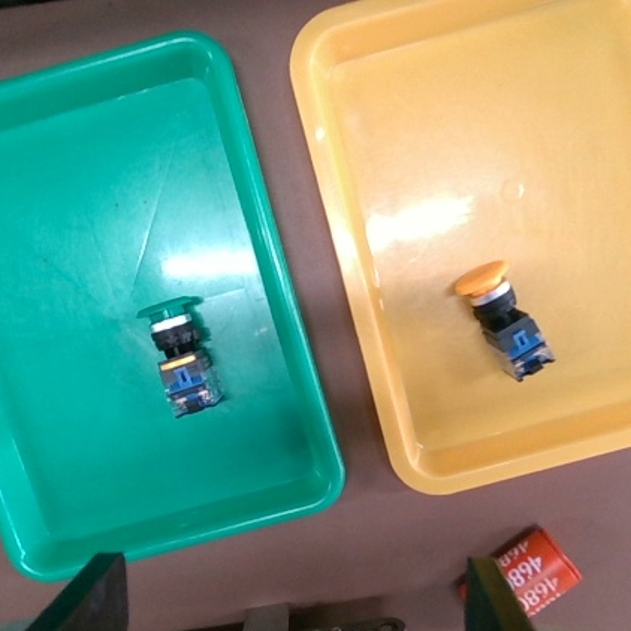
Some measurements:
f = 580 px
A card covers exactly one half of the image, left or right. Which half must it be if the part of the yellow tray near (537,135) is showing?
Left
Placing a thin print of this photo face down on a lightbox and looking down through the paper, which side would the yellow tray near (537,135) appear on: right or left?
Left
